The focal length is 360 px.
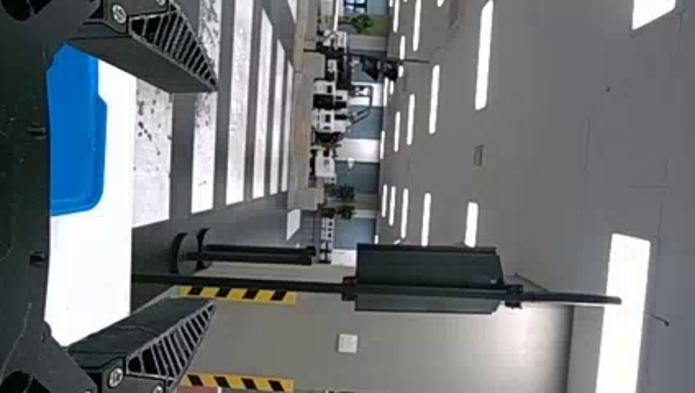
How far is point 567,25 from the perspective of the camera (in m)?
2.560

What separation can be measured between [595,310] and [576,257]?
14.09 inches

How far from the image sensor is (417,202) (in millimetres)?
7249

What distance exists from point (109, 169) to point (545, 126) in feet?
9.910

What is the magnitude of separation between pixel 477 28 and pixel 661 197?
3.293m

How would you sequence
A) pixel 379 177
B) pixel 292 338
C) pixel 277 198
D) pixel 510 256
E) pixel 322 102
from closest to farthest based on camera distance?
1. pixel 292 338
2. pixel 510 256
3. pixel 277 198
4. pixel 322 102
5. pixel 379 177

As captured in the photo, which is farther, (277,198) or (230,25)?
(277,198)

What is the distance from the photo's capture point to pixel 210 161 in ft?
8.960

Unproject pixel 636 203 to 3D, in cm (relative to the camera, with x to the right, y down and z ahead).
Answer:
(154.8, 5.0, 188.6)

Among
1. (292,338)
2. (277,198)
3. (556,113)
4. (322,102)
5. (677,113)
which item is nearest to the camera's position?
(677,113)

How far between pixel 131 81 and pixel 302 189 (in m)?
6.229

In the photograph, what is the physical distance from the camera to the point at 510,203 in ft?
10.852

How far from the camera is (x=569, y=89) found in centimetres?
251.0

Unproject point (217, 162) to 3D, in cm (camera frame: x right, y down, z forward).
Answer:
(-105.9, -25.7, 286.1)

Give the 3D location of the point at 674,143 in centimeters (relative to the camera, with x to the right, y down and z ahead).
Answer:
(156.2, -24.7, 168.5)

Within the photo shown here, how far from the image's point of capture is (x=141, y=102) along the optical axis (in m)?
1.783

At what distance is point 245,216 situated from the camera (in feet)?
12.341

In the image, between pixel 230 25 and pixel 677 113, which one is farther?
pixel 230 25

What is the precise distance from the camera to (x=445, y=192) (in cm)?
537.5

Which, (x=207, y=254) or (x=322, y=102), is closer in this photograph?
(x=207, y=254)

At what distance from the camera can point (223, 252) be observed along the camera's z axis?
247.0cm

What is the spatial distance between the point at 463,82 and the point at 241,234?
11.345ft

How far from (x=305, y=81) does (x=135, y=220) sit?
541.0cm
